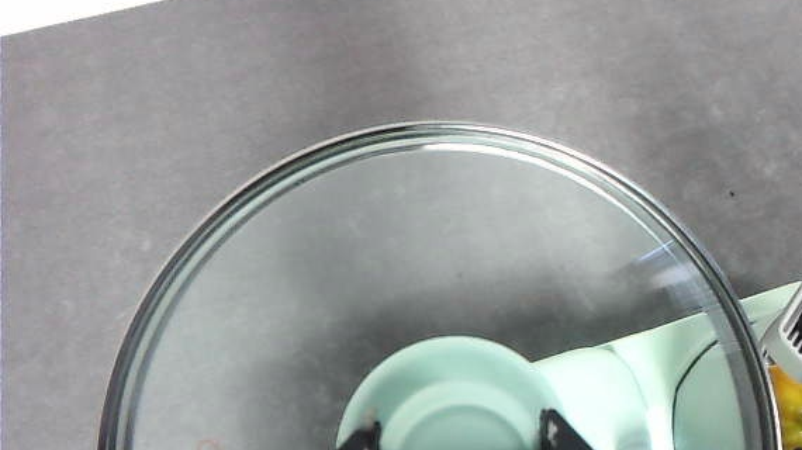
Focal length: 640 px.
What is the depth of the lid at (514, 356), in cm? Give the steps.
Real span: about 15.1 cm
Endpoints: (115, 373), (754, 346)
Apparent span = sqrt((754 - 115)^2 + (373 - 346)^2) = 640 px
Distance = focal length * real span / apparent span = 640 * 15.1 / 640 = 15.1 cm
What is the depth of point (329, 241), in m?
0.161
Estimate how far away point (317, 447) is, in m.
0.165
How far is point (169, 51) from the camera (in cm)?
50.7
